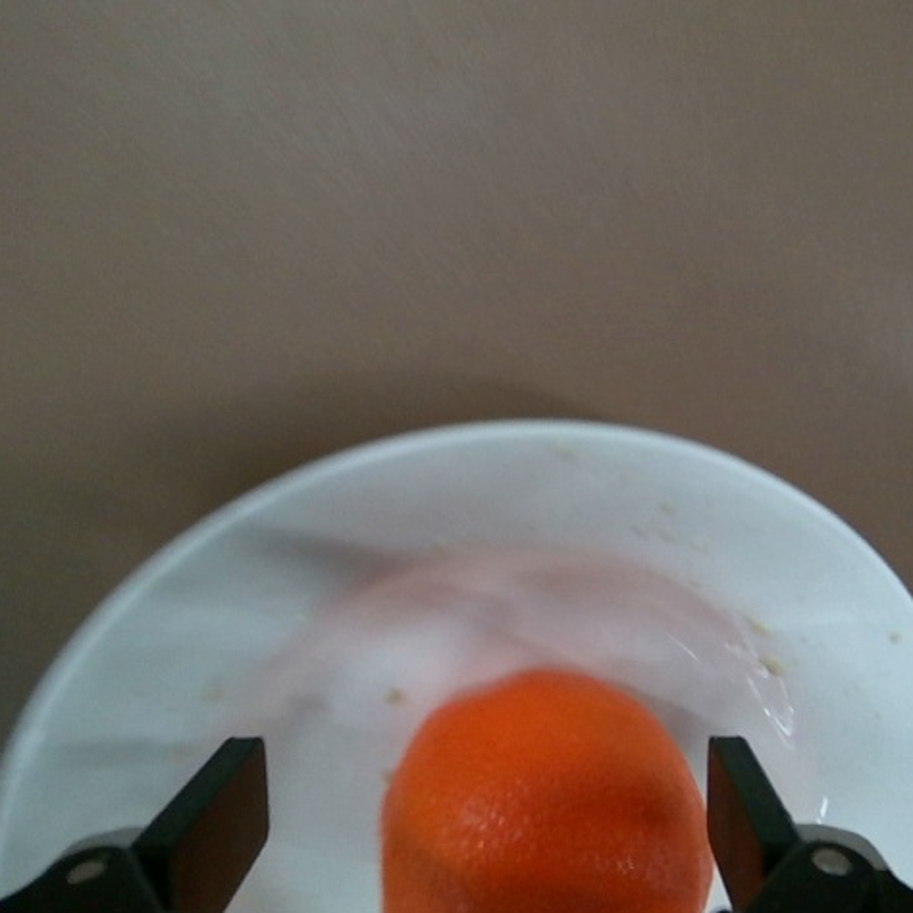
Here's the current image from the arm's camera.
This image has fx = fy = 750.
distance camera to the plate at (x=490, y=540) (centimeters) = 16.7
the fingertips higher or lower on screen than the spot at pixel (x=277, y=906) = higher
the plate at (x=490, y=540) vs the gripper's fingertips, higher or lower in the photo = higher
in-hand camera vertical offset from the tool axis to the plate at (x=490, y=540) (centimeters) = 4.6 up
